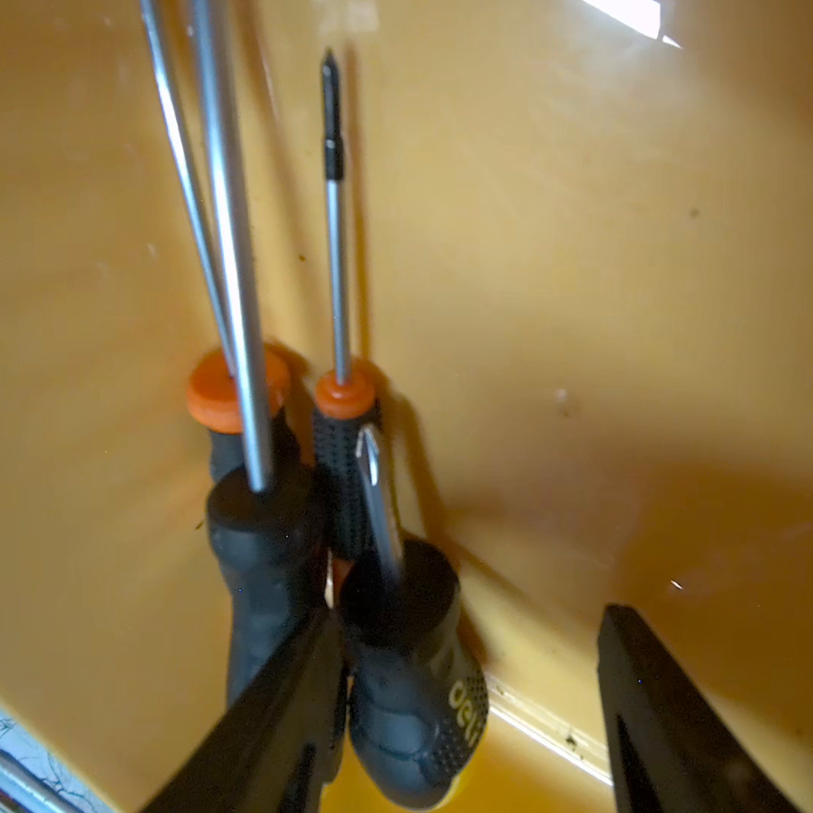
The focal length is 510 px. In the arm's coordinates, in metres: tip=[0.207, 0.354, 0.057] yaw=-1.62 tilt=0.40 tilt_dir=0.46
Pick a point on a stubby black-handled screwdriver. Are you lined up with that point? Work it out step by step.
Stubby black-handled screwdriver: pixel (415, 657)
Going straight down, the gripper lands at: (485, 589)
Error right in the image ≈ -0.012 m
Error up in the image ≈ -0.006 m
Image right, in the arm's axes = (cos(yaw), sin(yaw)) = (cos(-1.62), sin(-1.62)) = (-0.049, -0.999)
Image up, in the arm's axes = (-sin(yaw), cos(yaw)) = (0.999, -0.049)
Move = error right * image right + error up * image up = -0.012 * (-0.049, -0.999) + (-0.006) * (0.999, -0.049) = (-0.005, 0.012) m
Goal = tip + move = (0.207, 0.354) + (-0.005, 0.012) = (0.202, 0.366) m
Length of the move = sqrt((-0.005)^2 + 0.012^2) = 0.013 m
Lined up (within 0.02 m)? 0.013 < 0.02, so yes
